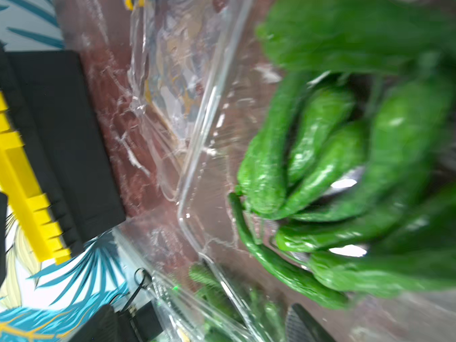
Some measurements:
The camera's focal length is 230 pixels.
Depth aside, aligning with the pepper located at (x=411, y=116) needs a move of 6.8 cm right and 7.4 cm up.
The axial distance from the jaws to the pepper located at (x=411, y=116) is 1.2 cm.
